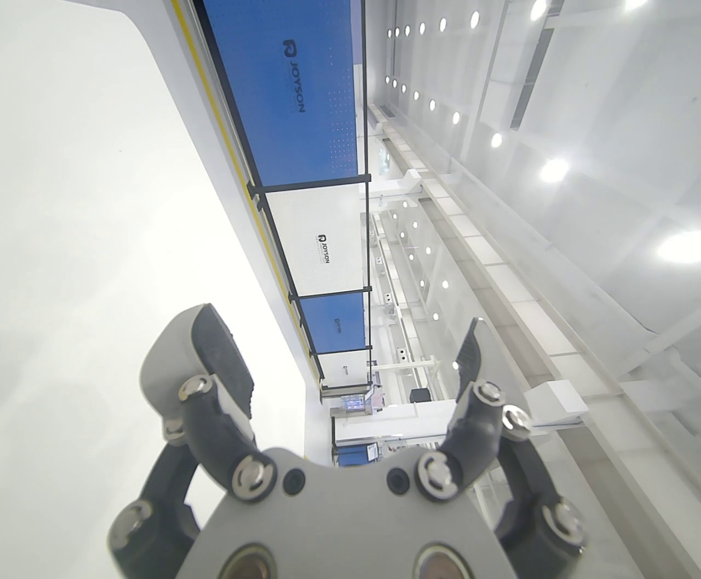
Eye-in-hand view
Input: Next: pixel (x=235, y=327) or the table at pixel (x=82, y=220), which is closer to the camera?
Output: the table at pixel (x=82, y=220)
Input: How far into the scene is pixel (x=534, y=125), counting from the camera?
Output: around 2936 mm
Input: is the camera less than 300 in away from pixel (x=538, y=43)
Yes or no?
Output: yes
